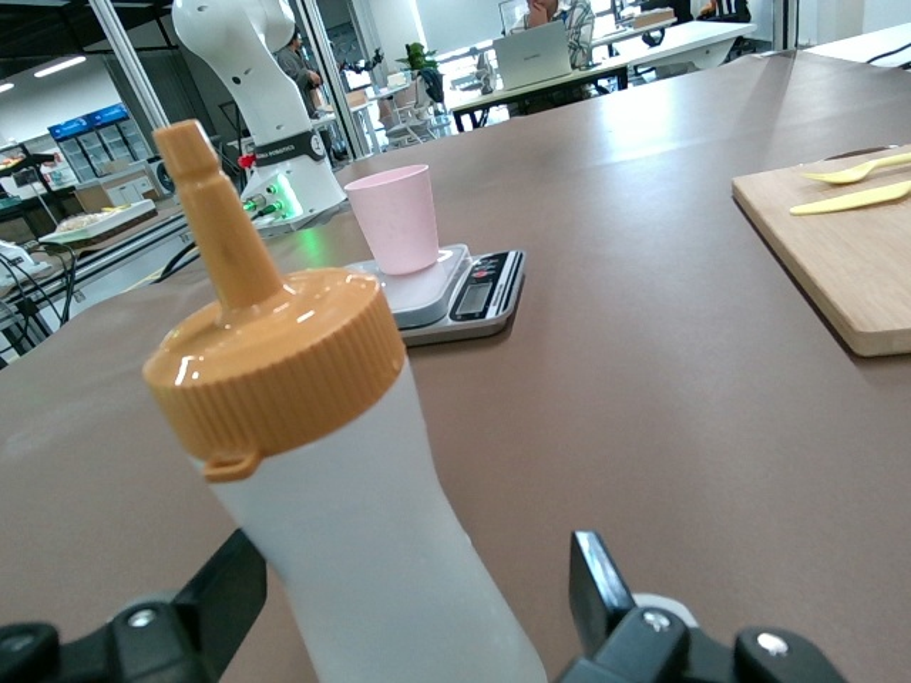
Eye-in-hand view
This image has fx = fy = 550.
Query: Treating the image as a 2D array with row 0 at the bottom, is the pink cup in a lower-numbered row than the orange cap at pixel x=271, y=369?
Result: No
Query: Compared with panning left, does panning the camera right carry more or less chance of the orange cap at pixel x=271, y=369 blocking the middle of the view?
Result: Less
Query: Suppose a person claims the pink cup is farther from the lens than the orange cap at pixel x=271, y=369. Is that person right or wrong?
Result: Right
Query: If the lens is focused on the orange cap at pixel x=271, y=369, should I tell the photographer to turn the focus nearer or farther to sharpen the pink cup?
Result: Farther
